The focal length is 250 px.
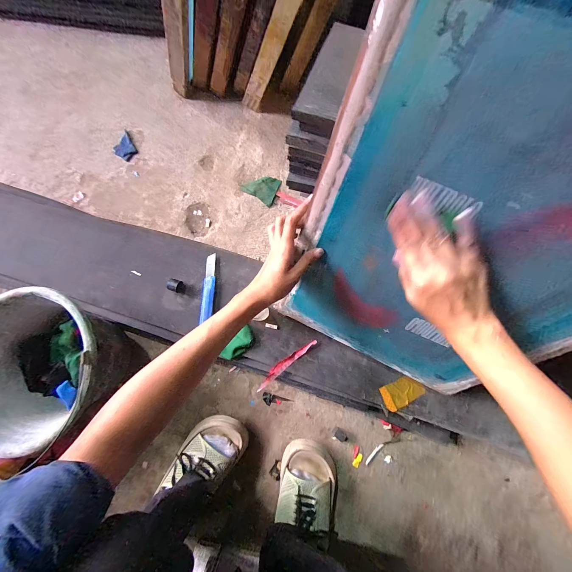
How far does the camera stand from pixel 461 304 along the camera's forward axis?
0.824 ft

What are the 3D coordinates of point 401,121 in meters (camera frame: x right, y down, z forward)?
(0.096, -0.137, 0.205)

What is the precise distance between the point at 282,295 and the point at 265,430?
334mm

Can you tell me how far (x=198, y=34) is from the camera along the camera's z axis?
1.731ft

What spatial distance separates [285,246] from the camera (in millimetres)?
309

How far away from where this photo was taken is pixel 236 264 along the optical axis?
1.667 ft

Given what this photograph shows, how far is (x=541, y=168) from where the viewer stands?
7.59 inches

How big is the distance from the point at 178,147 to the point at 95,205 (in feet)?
0.813

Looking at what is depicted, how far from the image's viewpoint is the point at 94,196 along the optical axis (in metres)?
0.611

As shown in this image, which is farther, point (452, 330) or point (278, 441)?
point (278, 441)

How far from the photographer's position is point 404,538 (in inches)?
18.11

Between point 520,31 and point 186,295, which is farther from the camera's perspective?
point 186,295

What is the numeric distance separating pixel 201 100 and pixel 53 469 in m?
0.788

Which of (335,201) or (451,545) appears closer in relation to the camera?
(335,201)

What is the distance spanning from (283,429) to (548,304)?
0.458 metres

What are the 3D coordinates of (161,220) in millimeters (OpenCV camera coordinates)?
(-300, -157, 592)

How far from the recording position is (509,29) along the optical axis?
154 millimetres

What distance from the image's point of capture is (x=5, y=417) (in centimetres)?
41.8

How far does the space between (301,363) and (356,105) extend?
1.302 feet

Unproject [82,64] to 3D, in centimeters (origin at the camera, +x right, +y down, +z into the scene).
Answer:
(-50.5, -54.9, 61.0)

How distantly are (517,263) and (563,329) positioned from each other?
0.352ft

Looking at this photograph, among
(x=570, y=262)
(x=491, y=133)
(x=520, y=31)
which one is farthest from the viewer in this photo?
(x=570, y=262)

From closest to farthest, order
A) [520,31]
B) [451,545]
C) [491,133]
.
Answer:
[520,31]
[491,133]
[451,545]
